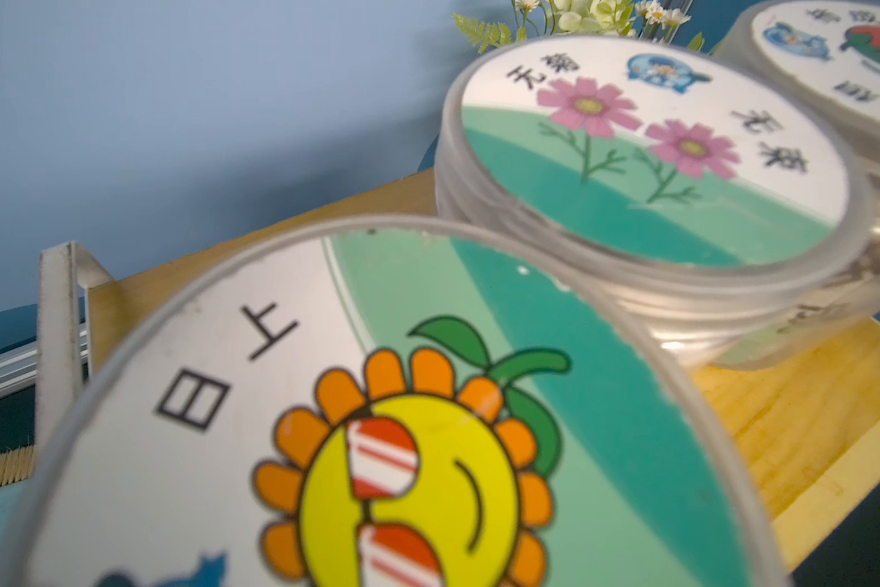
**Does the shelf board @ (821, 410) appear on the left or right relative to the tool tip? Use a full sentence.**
For alignment with the shelf board @ (821, 410), the direction of travel is right.

